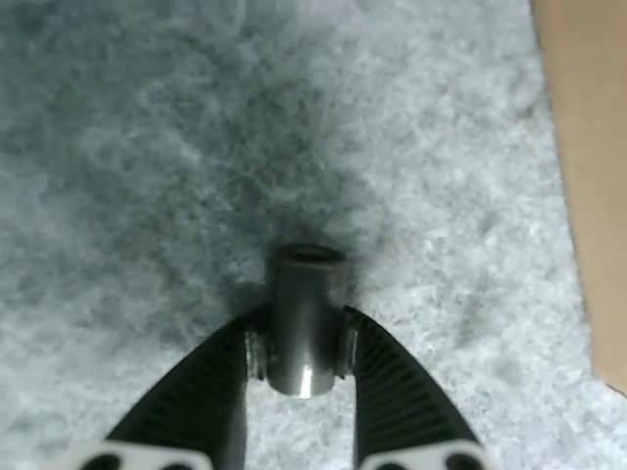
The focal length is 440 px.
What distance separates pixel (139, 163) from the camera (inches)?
Its depth is about 5.4 inches.
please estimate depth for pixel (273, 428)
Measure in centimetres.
Maybe 16.0 centimetres.
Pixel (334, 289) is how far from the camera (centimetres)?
11.5 centimetres, roughly.
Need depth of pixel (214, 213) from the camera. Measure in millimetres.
Its depth is about 145 millimetres.
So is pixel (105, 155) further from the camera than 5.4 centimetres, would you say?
yes
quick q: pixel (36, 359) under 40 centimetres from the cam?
yes
